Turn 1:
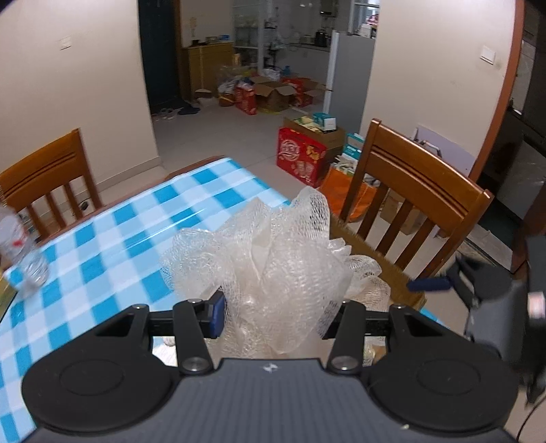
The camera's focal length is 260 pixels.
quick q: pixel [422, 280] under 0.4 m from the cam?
Yes.

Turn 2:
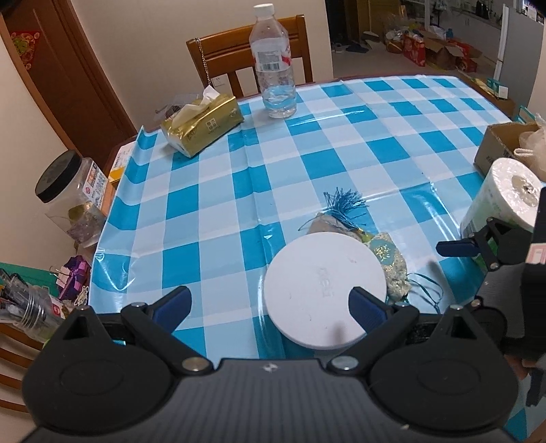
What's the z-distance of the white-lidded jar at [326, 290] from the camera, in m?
Maybe 0.19 m.

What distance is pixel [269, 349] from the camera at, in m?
Roughly 0.24 m.

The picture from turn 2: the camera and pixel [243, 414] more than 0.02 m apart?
Yes.

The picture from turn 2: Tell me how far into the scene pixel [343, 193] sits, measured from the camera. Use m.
0.32 m, roughly.

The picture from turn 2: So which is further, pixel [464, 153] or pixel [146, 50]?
It would be pixel [146, 50].

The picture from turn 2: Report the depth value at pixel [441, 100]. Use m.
Looks like 0.43 m.

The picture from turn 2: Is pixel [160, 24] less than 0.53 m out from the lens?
No.

